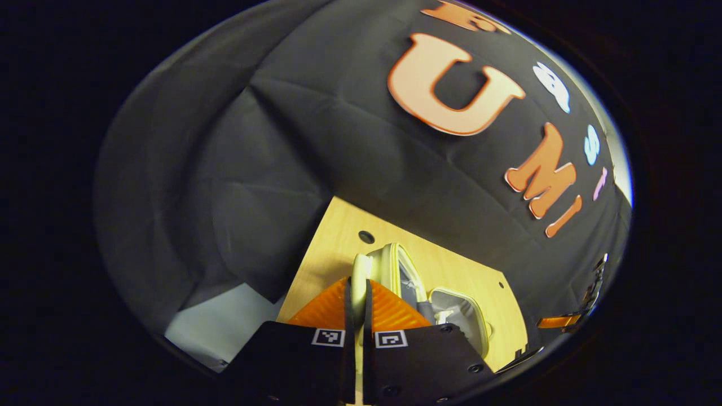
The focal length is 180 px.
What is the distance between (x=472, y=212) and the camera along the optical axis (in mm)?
554

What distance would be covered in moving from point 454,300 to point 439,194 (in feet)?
1.25

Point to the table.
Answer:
(445,265)

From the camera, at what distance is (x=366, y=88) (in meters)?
0.38

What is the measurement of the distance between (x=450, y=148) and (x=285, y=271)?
85.5 cm

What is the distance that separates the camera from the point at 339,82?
369 mm

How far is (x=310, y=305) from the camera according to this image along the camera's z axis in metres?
0.09

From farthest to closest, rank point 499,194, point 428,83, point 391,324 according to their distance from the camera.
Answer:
1. point 499,194
2. point 428,83
3. point 391,324

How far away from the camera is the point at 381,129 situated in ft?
1.52

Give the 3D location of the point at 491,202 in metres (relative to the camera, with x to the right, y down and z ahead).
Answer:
(0.460, -0.016, 0.515)

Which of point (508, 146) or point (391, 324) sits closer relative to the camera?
point (391, 324)

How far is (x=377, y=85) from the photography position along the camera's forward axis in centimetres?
37.0

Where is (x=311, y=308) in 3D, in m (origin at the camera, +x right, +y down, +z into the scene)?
(-0.027, 0.065, 0.084)

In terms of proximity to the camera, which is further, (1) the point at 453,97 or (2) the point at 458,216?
(2) the point at 458,216

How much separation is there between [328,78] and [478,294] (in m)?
1.04

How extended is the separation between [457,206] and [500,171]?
205mm

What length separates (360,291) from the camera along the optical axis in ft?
0.37

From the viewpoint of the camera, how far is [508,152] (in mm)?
388

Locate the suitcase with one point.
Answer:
(388, 269)
